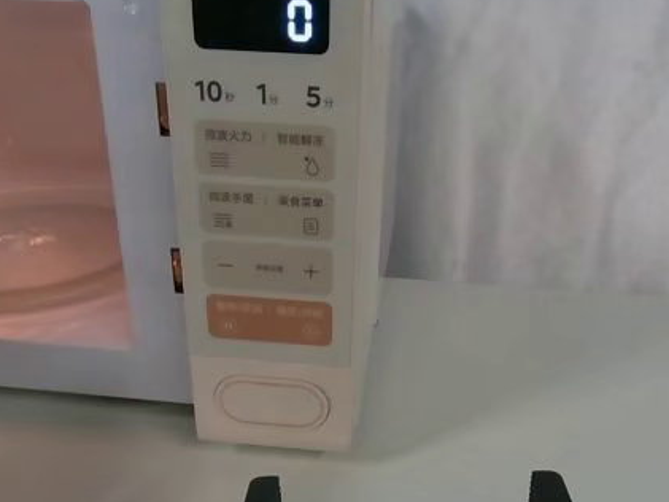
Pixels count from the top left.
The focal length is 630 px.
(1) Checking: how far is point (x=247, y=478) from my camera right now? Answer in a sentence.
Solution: Relative to the camera, point (x=247, y=478) sits at a depth of 31.5 cm.
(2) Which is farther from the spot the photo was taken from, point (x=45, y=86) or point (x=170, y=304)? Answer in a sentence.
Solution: Checking point (x=45, y=86) against point (x=170, y=304), the farther from the camera turns out to be point (x=45, y=86).
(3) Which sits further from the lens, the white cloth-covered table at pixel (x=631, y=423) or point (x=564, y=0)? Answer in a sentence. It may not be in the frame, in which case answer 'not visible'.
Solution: Of point (x=564, y=0) and the white cloth-covered table at pixel (x=631, y=423), the one farther from the camera is point (x=564, y=0).
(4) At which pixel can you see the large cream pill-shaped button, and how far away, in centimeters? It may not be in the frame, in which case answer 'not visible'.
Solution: (x=270, y=402), 30.8 cm
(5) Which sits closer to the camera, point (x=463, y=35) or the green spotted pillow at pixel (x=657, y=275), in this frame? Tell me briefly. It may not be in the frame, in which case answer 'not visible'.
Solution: not visible
